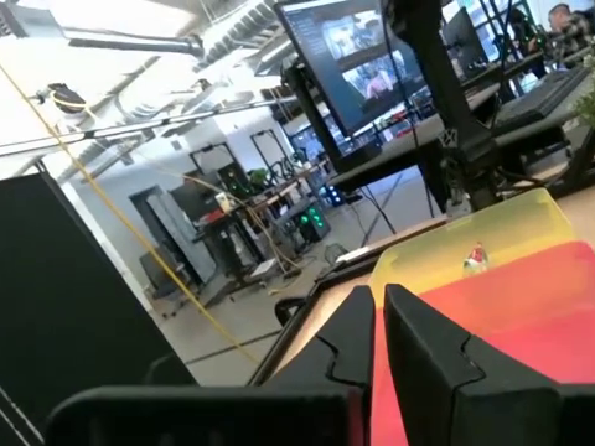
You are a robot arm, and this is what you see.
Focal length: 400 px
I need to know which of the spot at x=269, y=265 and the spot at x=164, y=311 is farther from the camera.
the spot at x=164, y=311
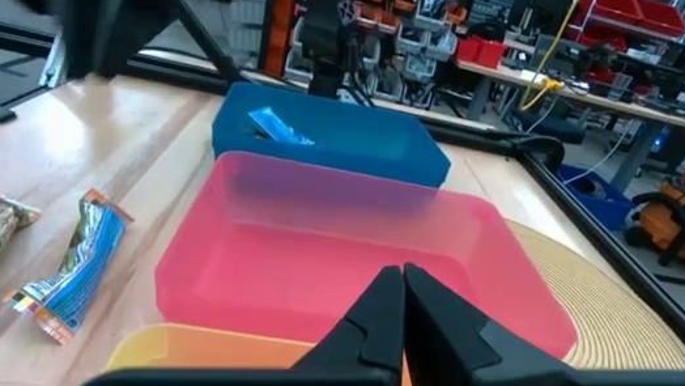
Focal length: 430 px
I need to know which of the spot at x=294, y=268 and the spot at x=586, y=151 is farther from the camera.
the spot at x=586, y=151
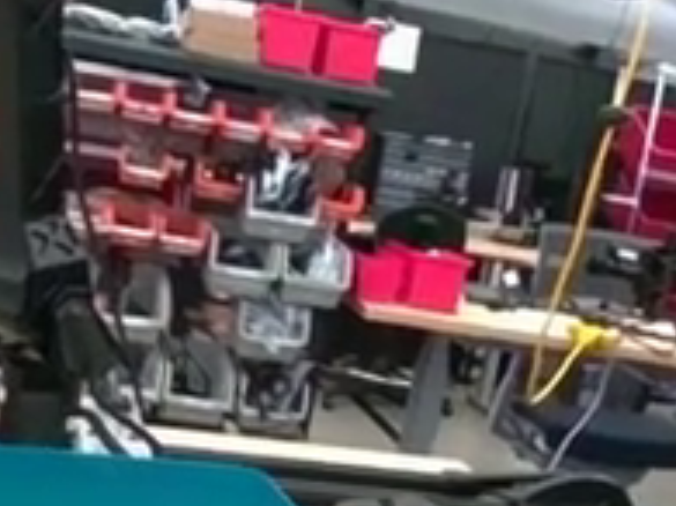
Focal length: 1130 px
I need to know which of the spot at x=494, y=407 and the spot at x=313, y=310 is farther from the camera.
the spot at x=494, y=407
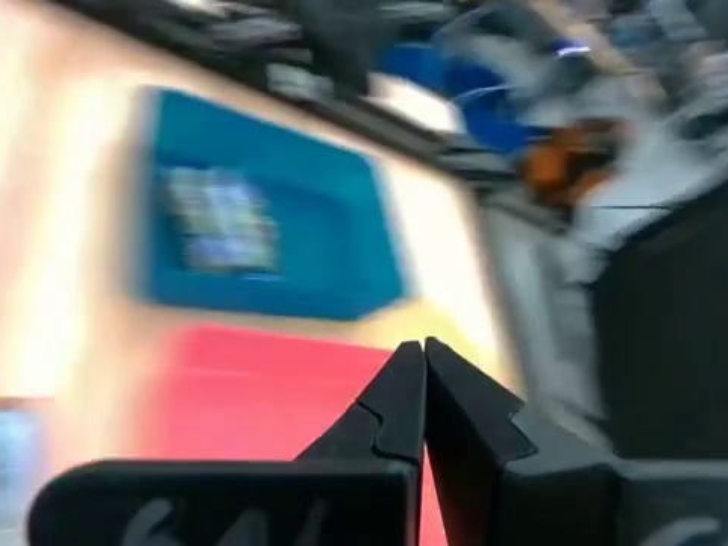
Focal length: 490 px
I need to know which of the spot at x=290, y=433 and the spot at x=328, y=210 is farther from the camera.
the spot at x=328, y=210
